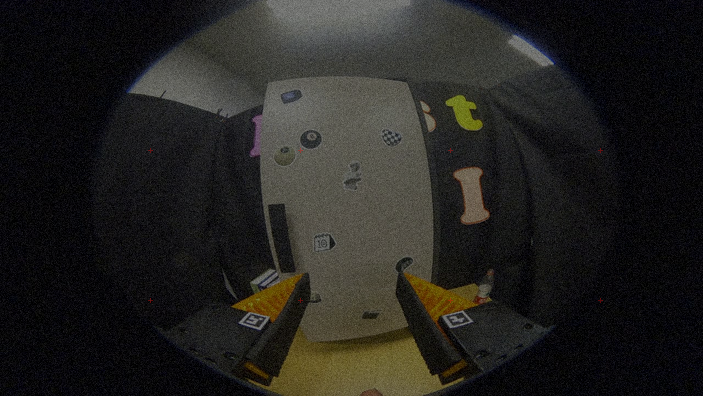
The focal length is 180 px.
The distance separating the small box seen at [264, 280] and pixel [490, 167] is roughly 1161 mm.
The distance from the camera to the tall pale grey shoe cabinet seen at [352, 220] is 333 mm.
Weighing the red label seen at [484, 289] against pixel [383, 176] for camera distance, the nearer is pixel [383, 176].
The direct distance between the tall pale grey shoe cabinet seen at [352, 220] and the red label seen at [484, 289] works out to 641 mm.
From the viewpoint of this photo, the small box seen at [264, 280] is 516 mm away.
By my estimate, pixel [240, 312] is 66 mm from the camera.
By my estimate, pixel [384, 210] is 344 mm from the camera.
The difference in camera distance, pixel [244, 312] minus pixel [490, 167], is -660 mm.
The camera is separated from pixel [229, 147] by 887 mm.
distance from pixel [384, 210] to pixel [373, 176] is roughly 76 mm
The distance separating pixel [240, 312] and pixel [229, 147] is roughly 1215 mm.
